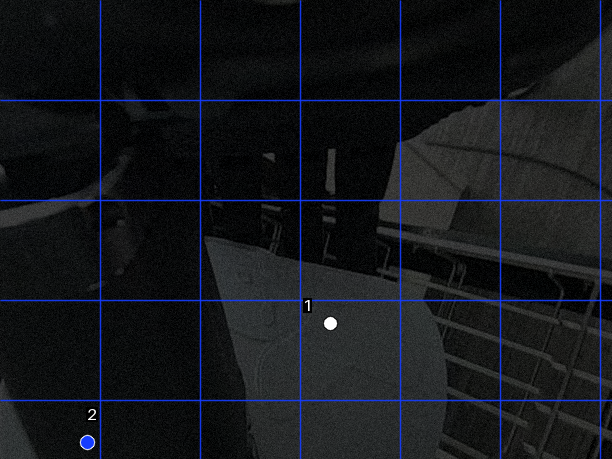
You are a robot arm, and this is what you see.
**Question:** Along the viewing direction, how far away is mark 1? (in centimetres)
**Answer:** 12.0 centimeters

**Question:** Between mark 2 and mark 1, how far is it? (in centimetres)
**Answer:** 7.2 centimeters

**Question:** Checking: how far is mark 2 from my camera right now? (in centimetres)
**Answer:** 6.0 centimeters

